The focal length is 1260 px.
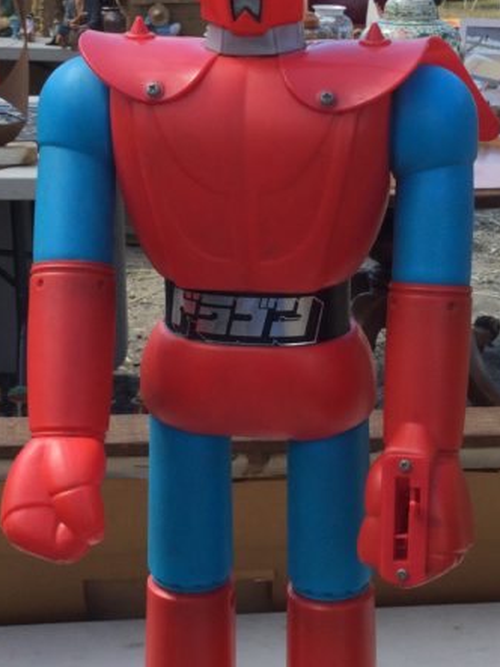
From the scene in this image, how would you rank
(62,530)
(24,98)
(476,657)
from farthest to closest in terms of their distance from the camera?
(24,98) → (476,657) → (62,530)

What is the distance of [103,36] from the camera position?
1.55 metres

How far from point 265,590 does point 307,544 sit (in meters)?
0.76

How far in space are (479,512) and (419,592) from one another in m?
0.21

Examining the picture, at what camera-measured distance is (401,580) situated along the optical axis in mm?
1433

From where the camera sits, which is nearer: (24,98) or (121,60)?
(121,60)

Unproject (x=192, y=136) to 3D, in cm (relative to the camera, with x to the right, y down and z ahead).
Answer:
(-7, -23, 146)

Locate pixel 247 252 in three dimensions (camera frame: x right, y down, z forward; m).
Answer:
(0.00, -0.10, 1.50)

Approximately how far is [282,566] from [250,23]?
1166mm

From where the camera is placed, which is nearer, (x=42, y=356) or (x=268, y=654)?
(x=42, y=356)

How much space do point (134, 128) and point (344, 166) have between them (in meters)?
0.25

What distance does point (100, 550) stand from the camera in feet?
7.53

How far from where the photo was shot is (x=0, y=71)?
5.31 meters

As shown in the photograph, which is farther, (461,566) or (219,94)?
(461,566)

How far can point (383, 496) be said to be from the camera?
1.44 metres

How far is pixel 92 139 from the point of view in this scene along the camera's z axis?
1519 mm

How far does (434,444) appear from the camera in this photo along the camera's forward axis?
1458 millimetres

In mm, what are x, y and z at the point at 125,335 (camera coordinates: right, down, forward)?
(-398, 5, 4072)

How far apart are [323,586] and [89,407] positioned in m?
0.39

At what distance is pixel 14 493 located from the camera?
1.46m

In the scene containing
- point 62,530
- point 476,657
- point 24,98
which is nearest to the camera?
point 62,530

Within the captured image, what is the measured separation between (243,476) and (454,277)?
846mm

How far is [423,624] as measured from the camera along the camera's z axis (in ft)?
7.63
